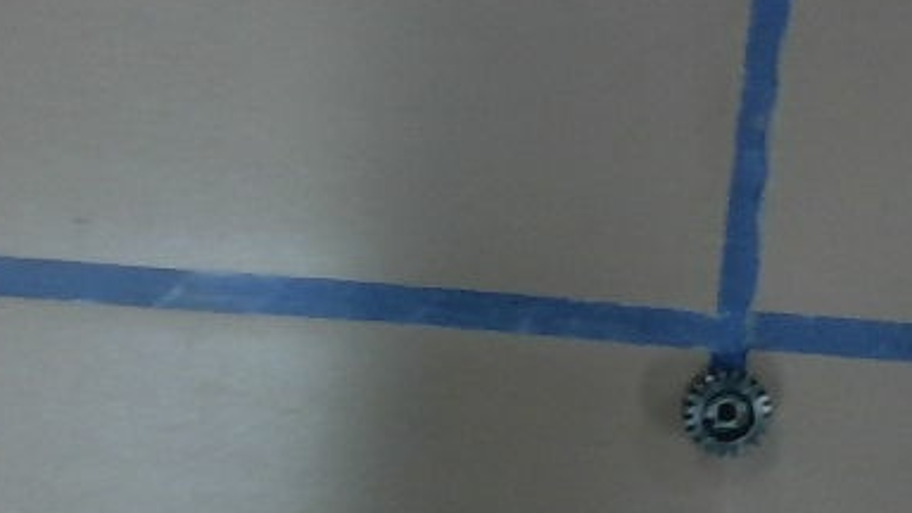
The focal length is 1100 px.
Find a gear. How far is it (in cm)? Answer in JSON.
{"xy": [725, 409], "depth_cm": 27.7}
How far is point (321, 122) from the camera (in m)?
0.273
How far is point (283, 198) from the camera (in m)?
0.275
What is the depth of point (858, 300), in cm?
28.0
